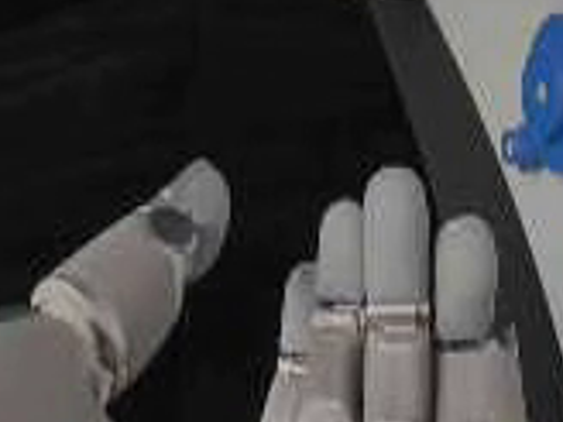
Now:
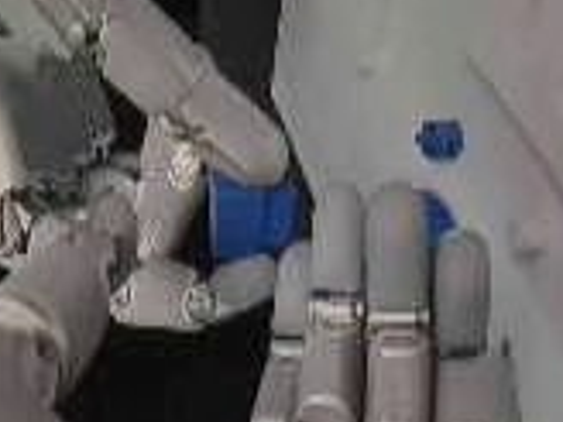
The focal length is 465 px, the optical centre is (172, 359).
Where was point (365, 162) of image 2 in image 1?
[513, 12]
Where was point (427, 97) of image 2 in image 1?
out of view
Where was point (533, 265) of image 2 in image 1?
out of view
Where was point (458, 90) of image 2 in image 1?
out of view
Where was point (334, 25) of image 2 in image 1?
out of view
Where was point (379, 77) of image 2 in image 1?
out of view
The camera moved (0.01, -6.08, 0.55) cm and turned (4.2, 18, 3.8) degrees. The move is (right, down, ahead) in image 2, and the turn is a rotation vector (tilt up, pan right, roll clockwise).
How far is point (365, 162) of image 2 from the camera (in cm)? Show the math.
Same point in image 1: (513, 12)
Lens distortion: too large to triangulate
Depth by eye ≈ 25.3 cm
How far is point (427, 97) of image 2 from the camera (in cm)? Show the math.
Same point in image 1: out of view, so can't triangulate
Depth by eye ≈ 18.2 cm
